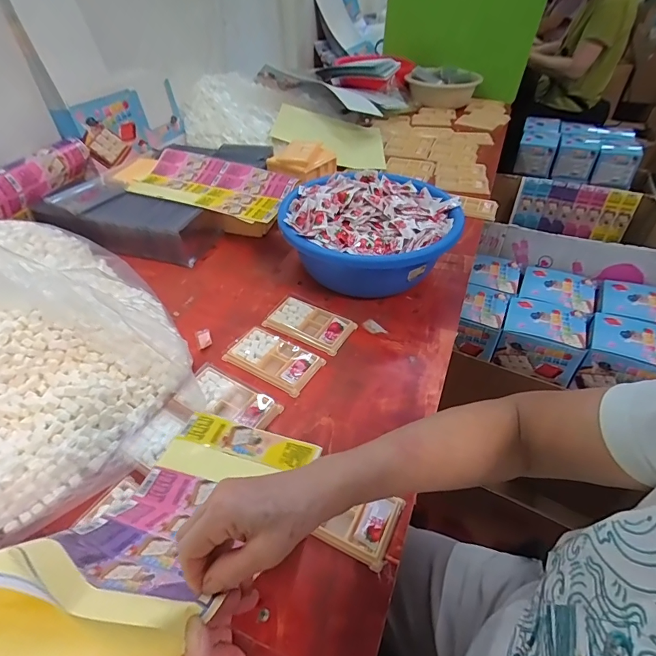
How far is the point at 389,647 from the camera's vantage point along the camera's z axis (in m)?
0.549

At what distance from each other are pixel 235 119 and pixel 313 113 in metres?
0.329

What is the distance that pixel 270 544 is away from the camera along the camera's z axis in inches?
10.79

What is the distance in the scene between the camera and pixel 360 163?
1.271 metres

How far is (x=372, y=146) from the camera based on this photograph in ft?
4.132

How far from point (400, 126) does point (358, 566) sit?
4.371ft

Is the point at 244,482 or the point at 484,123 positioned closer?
the point at 244,482

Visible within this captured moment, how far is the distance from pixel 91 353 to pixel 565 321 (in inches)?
37.48

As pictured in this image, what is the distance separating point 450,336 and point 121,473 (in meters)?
0.500

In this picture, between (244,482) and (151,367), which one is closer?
(244,482)

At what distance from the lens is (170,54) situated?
3.520 ft

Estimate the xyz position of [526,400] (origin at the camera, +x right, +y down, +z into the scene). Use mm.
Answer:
(183, 66, 373)

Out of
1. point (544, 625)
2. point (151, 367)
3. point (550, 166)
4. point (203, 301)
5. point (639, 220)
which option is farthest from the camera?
point (550, 166)

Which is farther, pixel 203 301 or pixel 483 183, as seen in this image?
pixel 483 183

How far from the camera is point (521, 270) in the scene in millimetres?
1091

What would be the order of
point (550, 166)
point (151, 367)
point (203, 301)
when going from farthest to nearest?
point (550, 166) > point (203, 301) > point (151, 367)

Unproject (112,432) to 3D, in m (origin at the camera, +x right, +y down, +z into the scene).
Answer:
(-0.274, 0.133, 0.514)

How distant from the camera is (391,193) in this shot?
2.450 ft

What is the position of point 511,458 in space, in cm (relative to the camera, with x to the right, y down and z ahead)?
(15.9, 11.3, 35.1)

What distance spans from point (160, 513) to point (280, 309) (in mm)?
367

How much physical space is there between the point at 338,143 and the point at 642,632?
4.247 ft

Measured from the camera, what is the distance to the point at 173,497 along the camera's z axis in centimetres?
44.2

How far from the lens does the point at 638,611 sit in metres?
0.228
